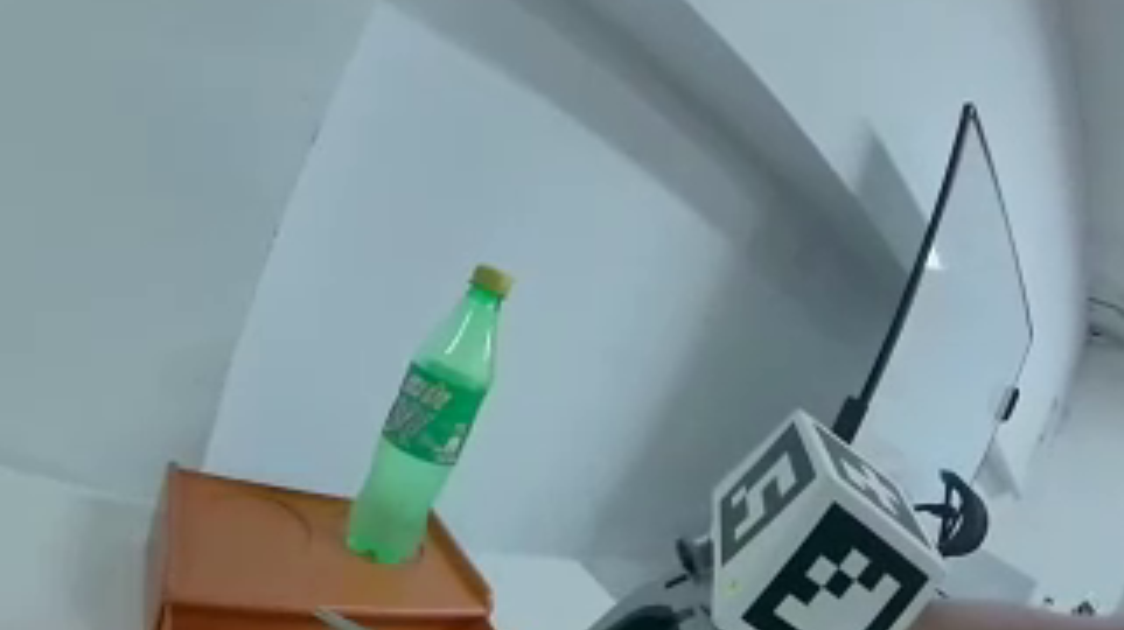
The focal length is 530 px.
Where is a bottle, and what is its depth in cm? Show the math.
Position in the image: (432, 418)
Edges: (393, 396), (470, 430)
Size in the image = sqrt((470 - 393)^2 + (430 - 396)^2) = 84 px
Real size ≈ 6.1 cm
Depth = focal length * real size / size in the image = 530 * 6.1 / 84 = 38.5 cm
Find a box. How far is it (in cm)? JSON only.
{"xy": [281, 586], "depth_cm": 32.2}
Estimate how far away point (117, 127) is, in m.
0.336
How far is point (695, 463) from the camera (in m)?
1.080
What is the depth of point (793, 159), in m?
0.788
